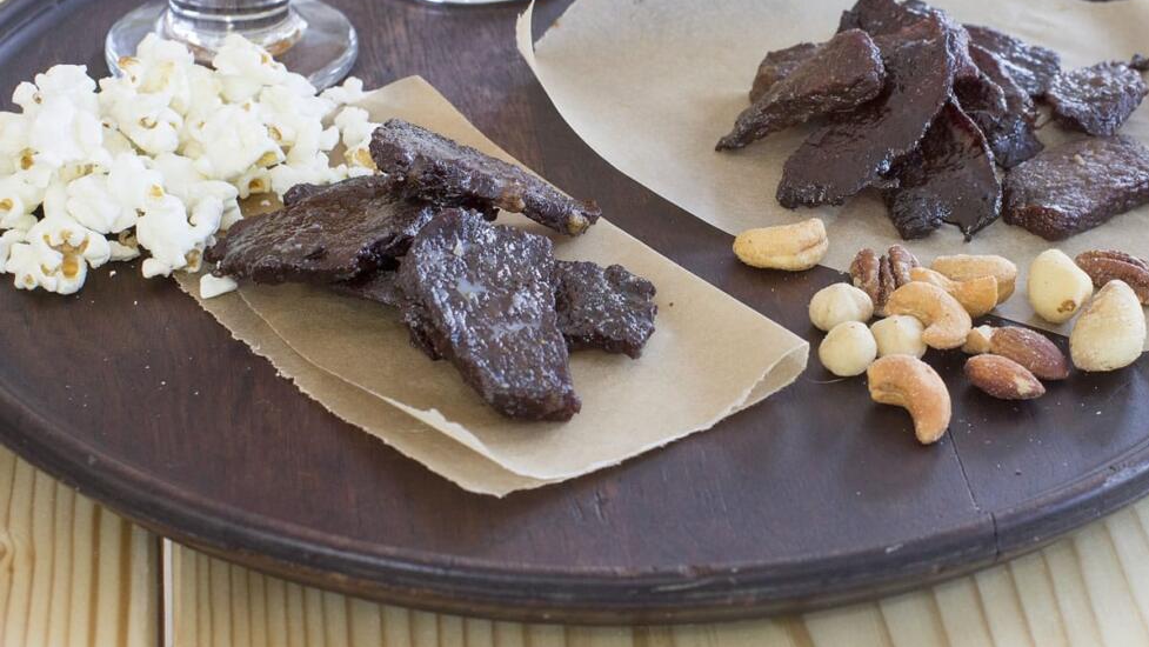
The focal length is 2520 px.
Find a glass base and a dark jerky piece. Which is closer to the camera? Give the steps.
Glass base: at (295, 52), depth ~ 71.2 cm
Dark jerky piece: at (324, 235), depth ~ 59.7 cm
Comparison: 59.7 < 71.2
Answer: dark jerky piece
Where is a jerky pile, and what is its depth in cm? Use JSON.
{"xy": [950, 124], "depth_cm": 66.0}
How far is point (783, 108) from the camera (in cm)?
66.4
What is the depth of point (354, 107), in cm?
67.4
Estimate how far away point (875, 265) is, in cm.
62.2
